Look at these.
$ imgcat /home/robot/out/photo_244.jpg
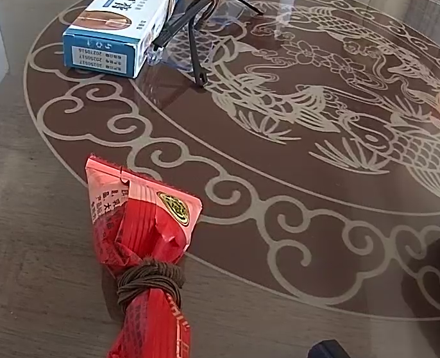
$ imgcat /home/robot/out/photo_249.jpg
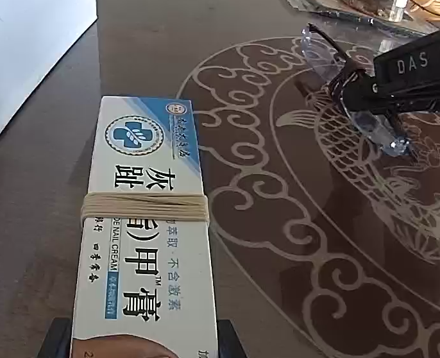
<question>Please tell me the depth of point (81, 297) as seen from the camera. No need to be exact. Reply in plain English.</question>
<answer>Point (81, 297) appears at a camera distance of 10 centimeters.</answer>
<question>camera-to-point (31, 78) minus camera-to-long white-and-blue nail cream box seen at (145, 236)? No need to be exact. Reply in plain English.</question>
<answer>The difference in camera distance, point (31, 78) minus the long white-and-blue nail cream box seen at (145, 236), is 9 centimeters.</answer>
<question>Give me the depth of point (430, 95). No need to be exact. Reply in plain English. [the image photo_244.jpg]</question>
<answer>Relative to the camera, point (430, 95) sits at a depth of 25 centimeters.</answer>
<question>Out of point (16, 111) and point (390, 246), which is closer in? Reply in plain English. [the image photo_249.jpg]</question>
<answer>Of point (16, 111) and point (390, 246), the one in front from the camera's view is point (390, 246).</answer>
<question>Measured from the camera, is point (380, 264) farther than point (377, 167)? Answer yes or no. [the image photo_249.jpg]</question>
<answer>no</answer>
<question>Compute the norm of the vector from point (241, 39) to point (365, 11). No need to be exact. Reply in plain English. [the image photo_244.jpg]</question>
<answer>The direct distance between point (241, 39) and point (365, 11) works out to 17 centimeters.</answer>
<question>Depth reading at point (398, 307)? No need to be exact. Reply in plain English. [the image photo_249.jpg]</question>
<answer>The camera sees point (398, 307) at a depth of 15 centimeters.</answer>
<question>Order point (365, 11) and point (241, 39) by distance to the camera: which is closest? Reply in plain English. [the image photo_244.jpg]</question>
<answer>Of point (365, 11) and point (241, 39), nearest the camera position is point (241, 39).</answer>
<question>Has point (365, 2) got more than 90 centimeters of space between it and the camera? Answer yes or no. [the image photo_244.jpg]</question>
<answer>no</answer>
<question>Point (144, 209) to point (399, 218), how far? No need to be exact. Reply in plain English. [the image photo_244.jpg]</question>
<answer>The segment joining point (144, 209) and point (399, 218) has a length of 12 centimeters.</answer>
